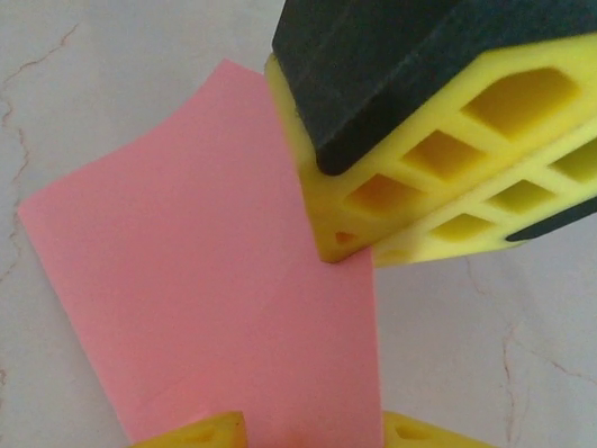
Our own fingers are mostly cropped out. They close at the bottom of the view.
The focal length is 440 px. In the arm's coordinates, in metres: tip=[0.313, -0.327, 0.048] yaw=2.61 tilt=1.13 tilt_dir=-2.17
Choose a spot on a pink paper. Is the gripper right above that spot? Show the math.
Pink paper: pixel (205, 308)
Where the gripper would land: (304, 434)
Error right in the image ≈ -0.027 m
Error up in the image ≈ 0.041 m
Image right, in the arm's axes = (cos(yaw), sin(yaw)) = (cos(2.61), sin(2.61)) = (-0.862, 0.507)
Image up, in the arm's axes = (-sin(yaw), cos(yaw)) = (-0.507, -0.862)
Move = error right × image right + error up × image up = -0.027 × (-0.862, 0.507) + 0.041 × (-0.507, -0.862) = (0.002, -0.049) m
Target = tip + move = (0.313, -0.327) + (0.002, -0.049) = (0.315, -0.376) m
Distance to move = √(0.002² + (-0.049)²) = 0.049 m
Lined up (within 0.02 m)? 0.049 ≥ 0.02, so no
